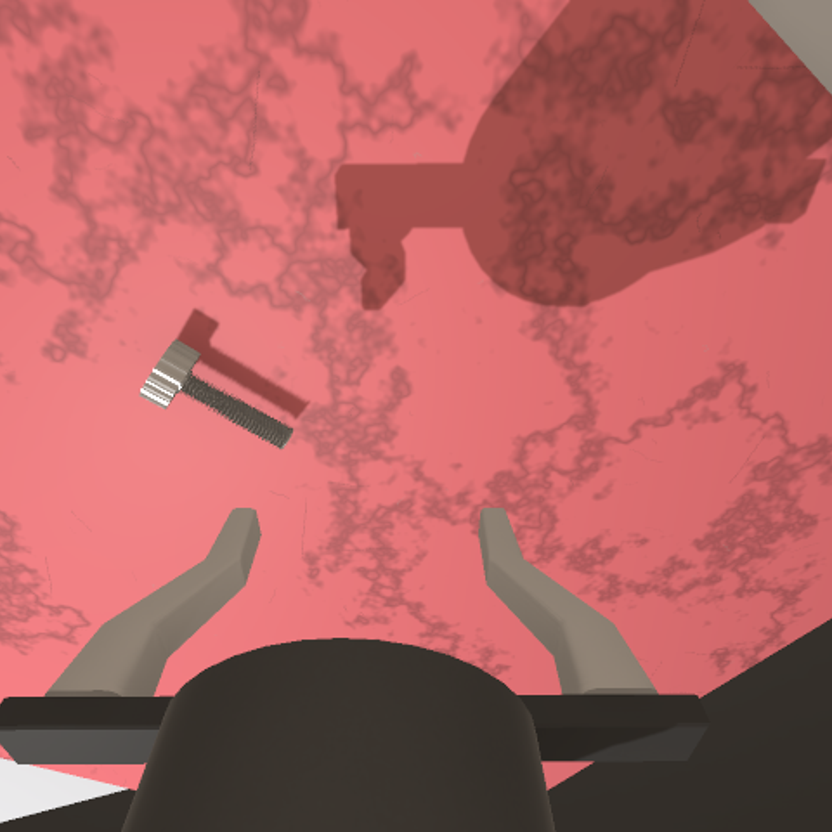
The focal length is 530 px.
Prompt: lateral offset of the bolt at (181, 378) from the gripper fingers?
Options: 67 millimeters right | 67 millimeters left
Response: 67 millimeters left

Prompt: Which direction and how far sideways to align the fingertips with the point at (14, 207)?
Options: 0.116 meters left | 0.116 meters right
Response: 0.116 meters left

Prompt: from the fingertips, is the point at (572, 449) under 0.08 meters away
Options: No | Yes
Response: No

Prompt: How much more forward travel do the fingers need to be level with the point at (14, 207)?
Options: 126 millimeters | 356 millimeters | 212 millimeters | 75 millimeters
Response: 75 millimeters

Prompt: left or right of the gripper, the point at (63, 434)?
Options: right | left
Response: left

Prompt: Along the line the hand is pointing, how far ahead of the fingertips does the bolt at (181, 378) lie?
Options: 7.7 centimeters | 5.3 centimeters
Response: 5.3 centimeters

